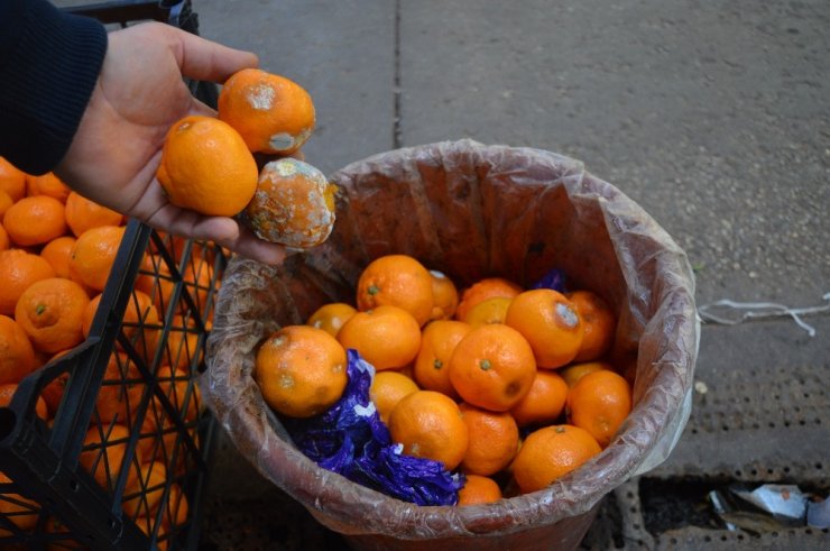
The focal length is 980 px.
For a two-finger grasp, how wide is the orange fruit located at (206, 167)? I need it in millimeters. Tell me briefly.
65 mm
For a two-finger grasp, how wide is the orange with dimpled skin located at (267, 111)? I need it in millimeters. Tell me briefly.
62 mm
Depth estimate for the orange fruit located at (206, 167), please. I need it in millimeters. Tell me briefly.
Roughly 572 mm.
Compute the norm of the vector from the orange with dimpled skin located at (267, 111) to the crumpled purple foil located at (371, 446). I need it in millimeters. Tell me briefly.
Just about 232 mm.
